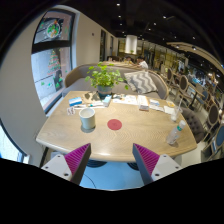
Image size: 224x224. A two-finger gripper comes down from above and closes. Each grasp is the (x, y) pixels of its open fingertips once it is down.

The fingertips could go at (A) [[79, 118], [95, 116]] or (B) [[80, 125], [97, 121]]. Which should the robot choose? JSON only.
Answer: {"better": "A", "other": "slips"}

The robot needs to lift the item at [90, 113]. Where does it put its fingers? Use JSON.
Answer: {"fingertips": [[79, 118], [95, 116]]}

